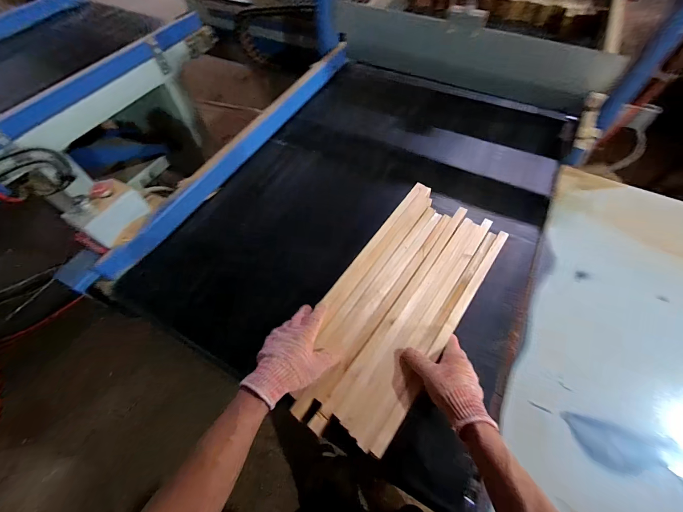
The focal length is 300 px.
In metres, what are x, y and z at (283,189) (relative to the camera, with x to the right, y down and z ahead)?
(-0.162, -0.186, 0.831)

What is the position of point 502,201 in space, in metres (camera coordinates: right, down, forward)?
(0.401, -0.136, 0.740)

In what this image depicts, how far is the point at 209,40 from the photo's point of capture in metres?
1.421

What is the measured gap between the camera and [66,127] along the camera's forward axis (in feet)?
3.512

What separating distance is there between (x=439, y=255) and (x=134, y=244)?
0.685 m

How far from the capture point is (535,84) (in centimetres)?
95.9

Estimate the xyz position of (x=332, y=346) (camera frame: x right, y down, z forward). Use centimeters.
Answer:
(-1.6, 15.6, 51.3)

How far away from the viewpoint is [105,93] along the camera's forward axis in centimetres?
113.2

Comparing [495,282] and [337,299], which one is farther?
[495,282]

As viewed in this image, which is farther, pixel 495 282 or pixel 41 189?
pixel 41 189

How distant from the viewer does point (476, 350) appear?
579mm

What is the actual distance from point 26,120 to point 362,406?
4.440ft

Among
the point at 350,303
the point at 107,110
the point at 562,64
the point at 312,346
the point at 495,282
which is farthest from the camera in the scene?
the point at 107,110

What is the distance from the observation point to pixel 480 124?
92.0cm

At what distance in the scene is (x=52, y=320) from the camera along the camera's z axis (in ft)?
5.158

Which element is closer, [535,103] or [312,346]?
[312,346]

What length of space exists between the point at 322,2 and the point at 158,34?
0.746 m

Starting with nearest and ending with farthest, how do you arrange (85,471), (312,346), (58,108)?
(312,346), (58,108), (85,471)

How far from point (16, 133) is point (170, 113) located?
610mm

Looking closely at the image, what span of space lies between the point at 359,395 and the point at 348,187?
557 mm

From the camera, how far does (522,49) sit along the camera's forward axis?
0.930m

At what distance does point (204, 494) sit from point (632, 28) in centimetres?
226.5

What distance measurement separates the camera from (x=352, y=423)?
46.0 centimetres
